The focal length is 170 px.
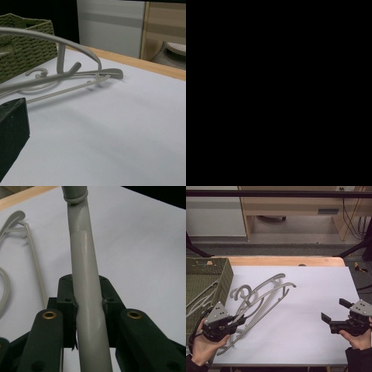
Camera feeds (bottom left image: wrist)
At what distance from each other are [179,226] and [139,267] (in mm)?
196

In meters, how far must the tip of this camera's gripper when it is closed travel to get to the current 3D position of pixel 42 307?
0.166

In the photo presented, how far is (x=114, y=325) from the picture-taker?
8.3 cm

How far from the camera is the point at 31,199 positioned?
18.31 inches

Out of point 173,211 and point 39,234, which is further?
point 173,211

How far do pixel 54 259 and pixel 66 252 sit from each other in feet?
0.107

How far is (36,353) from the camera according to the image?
1.98 inches

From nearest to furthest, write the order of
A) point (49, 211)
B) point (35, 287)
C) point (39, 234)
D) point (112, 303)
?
point (112, 303), point (35, 287), point (39, 234), point (49, 211)

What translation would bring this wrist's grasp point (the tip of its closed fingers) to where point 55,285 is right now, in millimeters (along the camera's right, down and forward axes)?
(-57, 5, 176)

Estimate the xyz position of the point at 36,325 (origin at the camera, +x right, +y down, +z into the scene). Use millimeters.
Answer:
(-22, 18, 64)

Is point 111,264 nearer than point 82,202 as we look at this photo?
No

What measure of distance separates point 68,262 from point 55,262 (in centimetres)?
2.6

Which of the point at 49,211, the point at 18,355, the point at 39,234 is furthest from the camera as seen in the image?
the point at 49,211

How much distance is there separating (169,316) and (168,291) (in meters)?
0.050

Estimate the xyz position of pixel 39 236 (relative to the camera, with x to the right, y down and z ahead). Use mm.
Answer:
(-121, -96, 365)

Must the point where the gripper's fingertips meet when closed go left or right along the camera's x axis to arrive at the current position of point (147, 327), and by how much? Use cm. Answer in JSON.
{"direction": "right", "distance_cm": 2.9}

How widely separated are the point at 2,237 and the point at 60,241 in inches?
5.05

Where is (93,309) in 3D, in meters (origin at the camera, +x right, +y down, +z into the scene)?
(0.000, 0.015, 0.083)

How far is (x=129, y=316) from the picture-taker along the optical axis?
0.245 ft

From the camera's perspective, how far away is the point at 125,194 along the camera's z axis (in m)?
0.543

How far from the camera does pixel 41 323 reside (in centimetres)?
6.5

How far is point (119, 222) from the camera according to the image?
43.9 centimetres

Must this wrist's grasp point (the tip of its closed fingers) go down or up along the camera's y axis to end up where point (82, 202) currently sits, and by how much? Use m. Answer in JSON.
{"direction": "up", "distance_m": 0.064}

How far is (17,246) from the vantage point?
335 mm

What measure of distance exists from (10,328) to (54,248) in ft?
0.608

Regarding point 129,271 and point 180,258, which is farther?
point 180,258

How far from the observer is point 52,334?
6.0 cm
